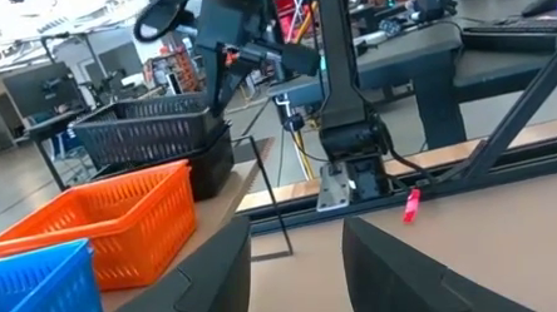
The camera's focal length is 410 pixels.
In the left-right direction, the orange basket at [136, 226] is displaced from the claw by 10 cm left.
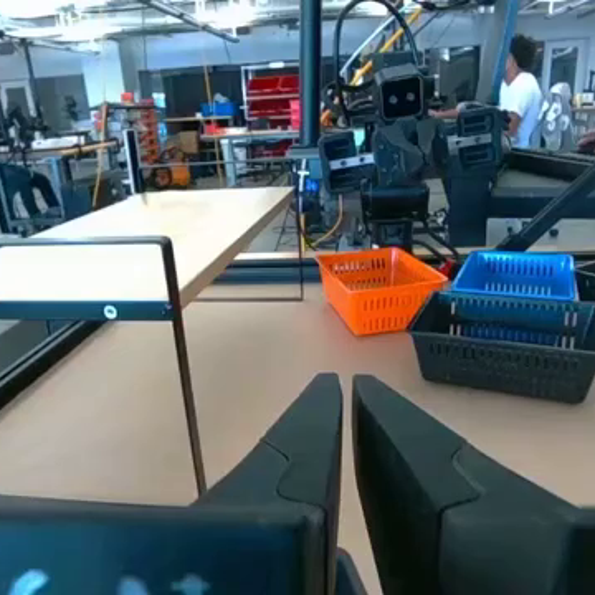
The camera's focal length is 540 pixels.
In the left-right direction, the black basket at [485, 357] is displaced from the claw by 16 cm right.
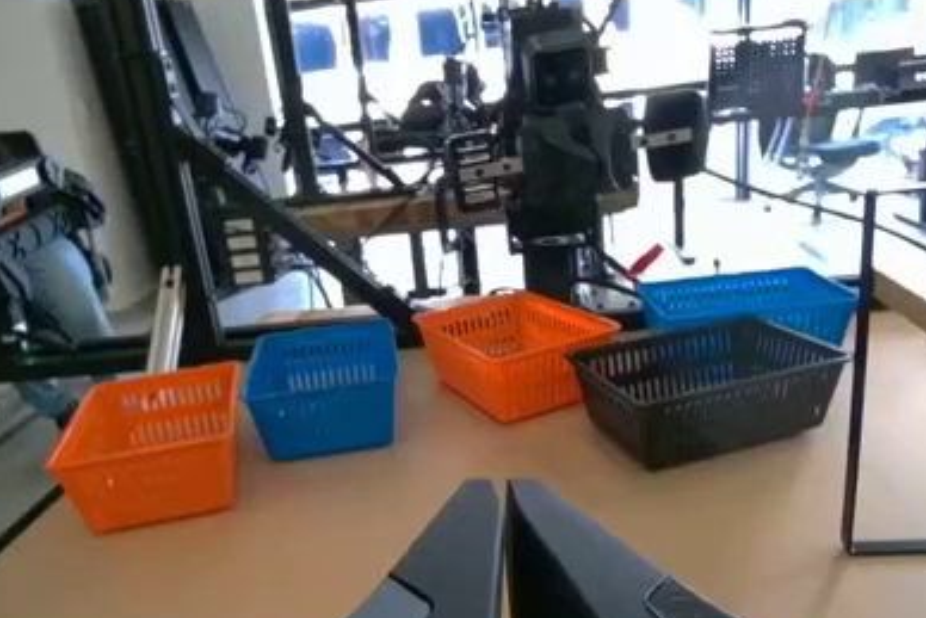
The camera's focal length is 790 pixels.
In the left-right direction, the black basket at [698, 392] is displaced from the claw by 14 cm right.
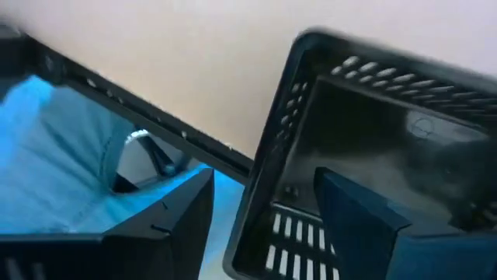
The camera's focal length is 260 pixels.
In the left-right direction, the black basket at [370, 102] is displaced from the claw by 6 cm right.
